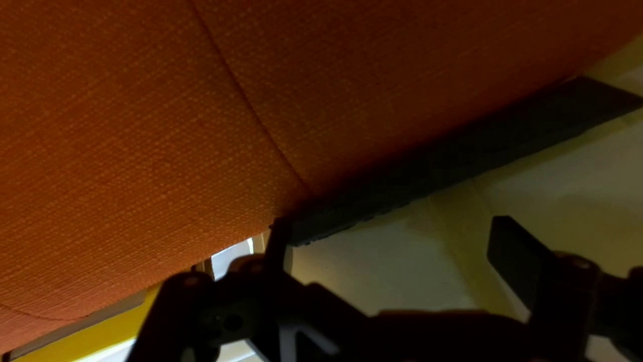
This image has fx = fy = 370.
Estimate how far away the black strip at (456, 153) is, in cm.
18.1
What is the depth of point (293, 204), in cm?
19.0
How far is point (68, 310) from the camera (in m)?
0.226
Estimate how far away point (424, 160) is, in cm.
17.7
